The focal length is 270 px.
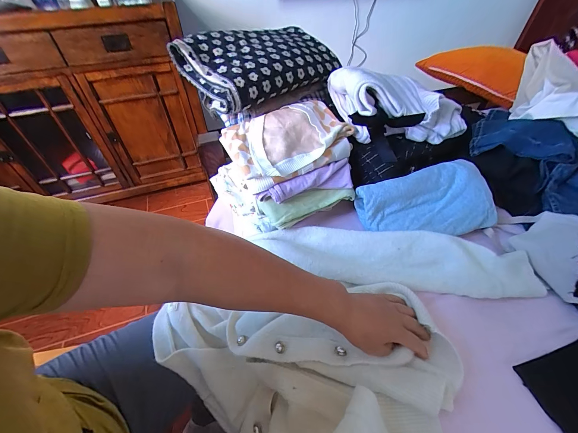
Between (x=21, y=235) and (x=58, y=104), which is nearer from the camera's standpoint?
(x=21, y=235)

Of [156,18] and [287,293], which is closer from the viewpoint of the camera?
[287,293]

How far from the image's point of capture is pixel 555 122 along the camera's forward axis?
22.81 inches

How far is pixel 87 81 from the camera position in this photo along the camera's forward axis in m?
1.078

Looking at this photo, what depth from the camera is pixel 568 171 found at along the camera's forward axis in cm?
55.3

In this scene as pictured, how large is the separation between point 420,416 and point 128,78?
1423mm

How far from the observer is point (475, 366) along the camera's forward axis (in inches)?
15.56

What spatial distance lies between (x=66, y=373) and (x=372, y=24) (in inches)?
80.09

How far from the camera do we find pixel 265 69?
0.508 meters

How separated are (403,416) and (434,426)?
3.7 cm

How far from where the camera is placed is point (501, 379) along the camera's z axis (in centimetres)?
38.1

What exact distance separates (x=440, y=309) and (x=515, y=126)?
0.459m

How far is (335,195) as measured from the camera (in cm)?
52.7

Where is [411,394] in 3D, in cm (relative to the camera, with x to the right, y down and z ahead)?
(15.5, 22.5, 33.7)

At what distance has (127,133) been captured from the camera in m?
1.251

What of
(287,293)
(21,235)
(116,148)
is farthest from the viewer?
(116,148)

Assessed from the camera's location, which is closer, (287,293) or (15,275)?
(15,275)

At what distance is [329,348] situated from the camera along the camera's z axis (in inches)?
15.20

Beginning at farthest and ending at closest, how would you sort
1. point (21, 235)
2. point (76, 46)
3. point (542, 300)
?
point (76, 46), point (542, 300), point (21, 235)

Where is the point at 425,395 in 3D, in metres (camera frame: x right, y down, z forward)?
(0.171, 0.223, 0.333)

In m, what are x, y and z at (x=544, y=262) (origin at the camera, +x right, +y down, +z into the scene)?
(0.451, 0.081, 0.469)

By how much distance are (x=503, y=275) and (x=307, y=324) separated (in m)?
0.336

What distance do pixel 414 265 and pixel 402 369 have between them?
0.180 metres
